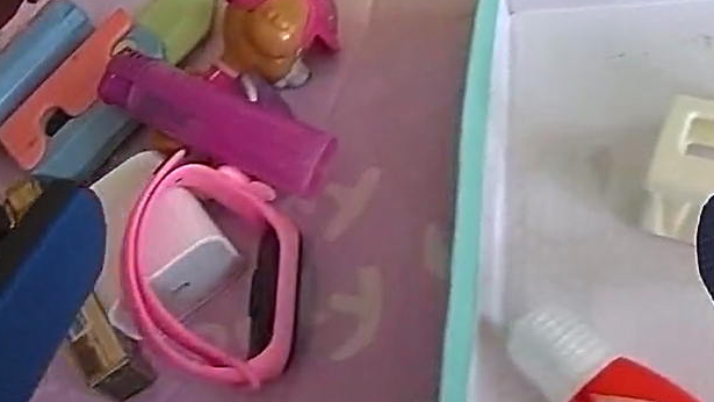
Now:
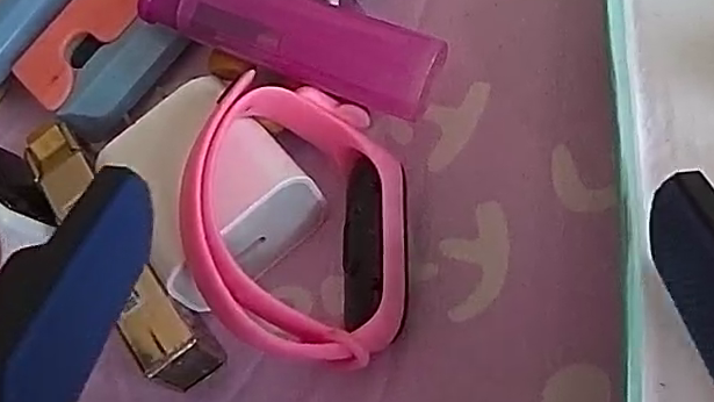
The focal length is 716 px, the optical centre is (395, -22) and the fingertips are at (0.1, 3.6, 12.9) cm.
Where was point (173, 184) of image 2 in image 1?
[118, 236]
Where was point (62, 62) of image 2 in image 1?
[37, 129]
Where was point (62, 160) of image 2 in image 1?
[33, 212]
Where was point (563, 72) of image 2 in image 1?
[439, 163]
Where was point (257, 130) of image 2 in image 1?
[187, 197]
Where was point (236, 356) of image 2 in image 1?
[163, 375]
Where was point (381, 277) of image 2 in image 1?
[273, 321]
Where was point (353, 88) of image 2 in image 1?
[261, 169]
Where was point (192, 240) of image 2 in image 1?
[127, 282]
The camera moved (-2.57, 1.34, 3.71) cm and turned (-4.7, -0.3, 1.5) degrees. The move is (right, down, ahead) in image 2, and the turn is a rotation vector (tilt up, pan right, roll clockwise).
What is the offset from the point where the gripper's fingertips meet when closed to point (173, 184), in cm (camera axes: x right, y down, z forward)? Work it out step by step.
Match in image 1: (118, 236)
Lens distortion: too large to triangulate
Estimated depth ~ 15.4 cm
Right of the camera ~ -5.1 cm
Down from the camera ~ 4.7 cm
From the fingertips = (right, down, depth) - fingertips = (-5.1, 4.7, 15.4) - (0.1, 3.6, 12.9) = (-5.2, 1.1, 2.5) cm
Between the fingers? no
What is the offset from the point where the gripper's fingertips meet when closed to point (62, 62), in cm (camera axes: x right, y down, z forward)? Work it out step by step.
Match in image 1: (37, 129)
Lens distortion: too large to triangulate
Estimated depth ~ 19.2 cm
Right of the camera ~ -9.7 cm
Down from the camera ~ 2.4 cm
From the fingertips = (right, down, depth) - fingertips = (-9.7, 2.4, 19.2) - (0.1, 3.6, 12.9) = (-9.8, -1.2, 6.3) cm
Between the fingers? no
